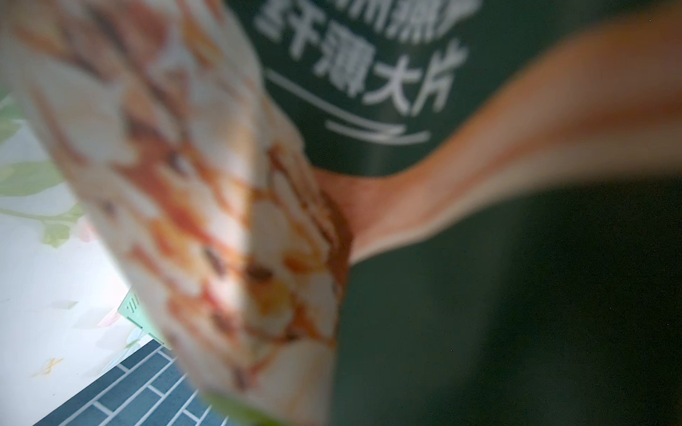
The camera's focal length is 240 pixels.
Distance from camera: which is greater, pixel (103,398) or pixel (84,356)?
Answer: pixel (103,398)
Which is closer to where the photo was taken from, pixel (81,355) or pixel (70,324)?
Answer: pixel (70,324)
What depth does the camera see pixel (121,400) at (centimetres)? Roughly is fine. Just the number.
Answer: 46
